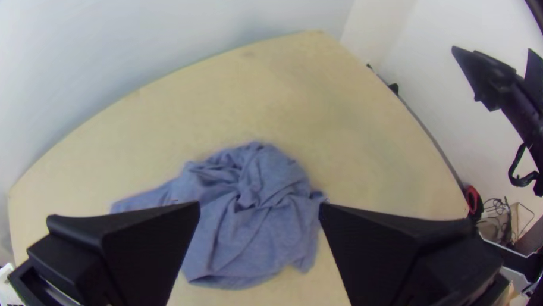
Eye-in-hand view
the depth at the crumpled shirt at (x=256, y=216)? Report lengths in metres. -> From the viewpoint of this photo, the crumpled shirt at (x=256, y=216) is 0.29 m away.
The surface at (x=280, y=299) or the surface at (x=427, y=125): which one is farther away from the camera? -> Comparing the surface at (x=427, y=125) and the surface at (x=280, y=299), the more distant object is the surface at (x=427, y=125).
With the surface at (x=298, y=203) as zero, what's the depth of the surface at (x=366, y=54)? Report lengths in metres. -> From the camera, the surface at (x=366, y=54) is more distant than the surface at (x=298, y=203) by 0.84 m.
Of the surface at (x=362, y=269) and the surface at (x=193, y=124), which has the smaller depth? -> Weighing the surface at (x=362, y=269) against the surface at (x=193, y=124) for camera distance, the nearer is the surface at (x=362, y=269).
